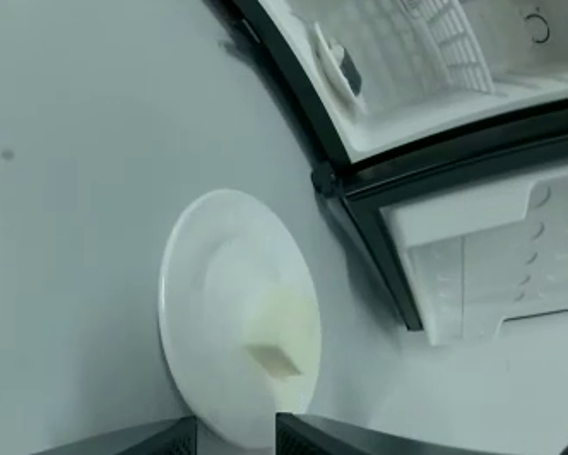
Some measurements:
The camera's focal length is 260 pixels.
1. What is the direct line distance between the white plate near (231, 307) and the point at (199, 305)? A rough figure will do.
About 1 inch
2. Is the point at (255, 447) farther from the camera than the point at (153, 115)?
Nope
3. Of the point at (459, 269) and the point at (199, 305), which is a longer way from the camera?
The point at (459, 269)
